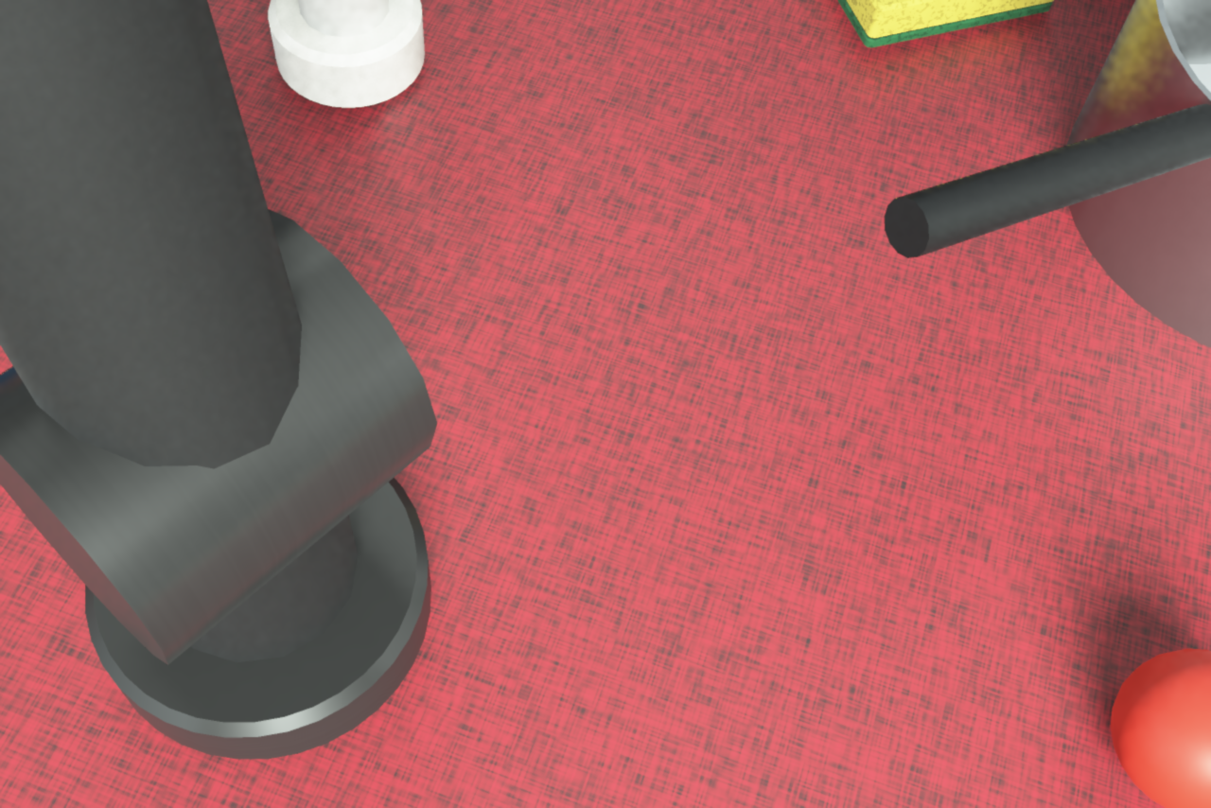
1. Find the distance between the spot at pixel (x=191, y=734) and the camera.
46 cm
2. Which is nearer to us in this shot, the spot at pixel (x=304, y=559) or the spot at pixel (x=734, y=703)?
The spot at pixel (x=304, y=559)
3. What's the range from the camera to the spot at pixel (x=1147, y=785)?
47 cm
